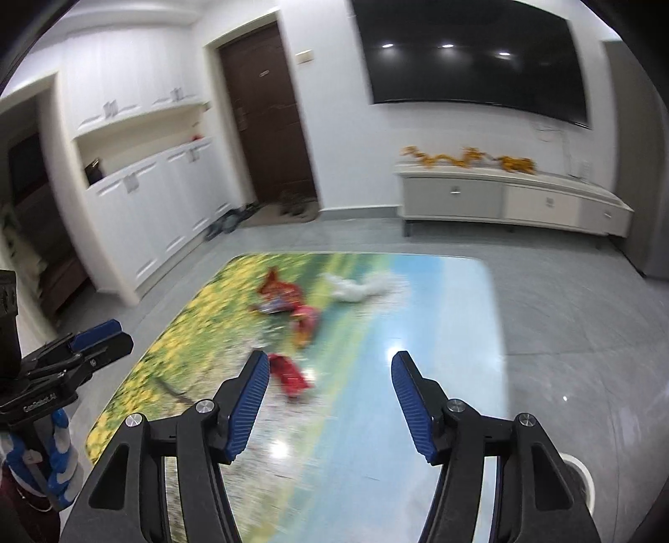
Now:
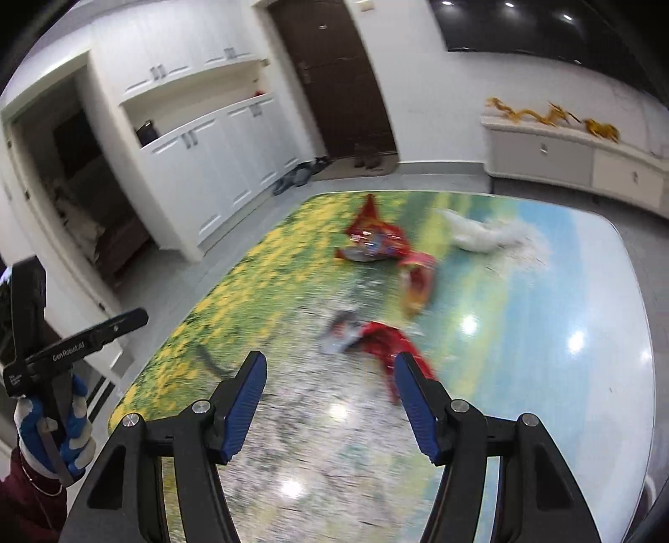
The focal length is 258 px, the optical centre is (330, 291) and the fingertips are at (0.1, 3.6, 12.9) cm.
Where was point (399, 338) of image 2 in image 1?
[291, 363]
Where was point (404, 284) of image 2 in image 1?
[295, 328]
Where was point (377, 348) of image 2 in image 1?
[277, 369]
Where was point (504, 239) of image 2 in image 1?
[372, 290]
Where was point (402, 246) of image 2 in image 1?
[298, 300]
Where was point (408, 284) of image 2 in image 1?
[298, 328]
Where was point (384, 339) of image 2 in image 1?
[281, 364]
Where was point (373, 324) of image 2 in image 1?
[275, 355]
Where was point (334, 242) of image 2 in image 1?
[251, 298]
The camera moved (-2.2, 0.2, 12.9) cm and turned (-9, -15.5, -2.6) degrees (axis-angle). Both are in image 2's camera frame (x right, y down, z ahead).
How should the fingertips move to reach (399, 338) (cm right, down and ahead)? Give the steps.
In image 1: (291, 363)
Lens distortion: too large to triangulate
Estimated depth ≈ 18.2 cm
Right of the camera ≈ 5.0 cm
Down from the camera ≈ 3.5 cm
From the fingertips = (right, down, depth) − fingertips = (5.0, 3.5, 18.2) − (0.1, 3.6, 12.9) = (4.9, -0.1, 5.3) cm
Between the fingers? no
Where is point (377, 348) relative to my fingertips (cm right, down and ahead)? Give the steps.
In image 1: (277, 369)
Lens distortion: too large to triangulate
Estimated depth ≈ 19.4 cm
Right of the camera = (x − centre x) × depth ÷ focal length = (377 − 330) × 19.4 ÷ 258 = 3.5 cm
Down from the camera = (y − centre y) × depth ÷ focal length = (348 − 291) × 19.4 ÷ 258 = 4.3 cm
From the fingertips = (right, down, depth) − fingertips = (3.5, 4.3, 19.4) − (0.1, 3.6, 12.9) = (3.4, 0.7, 6.5) cm
Between the fingers? no
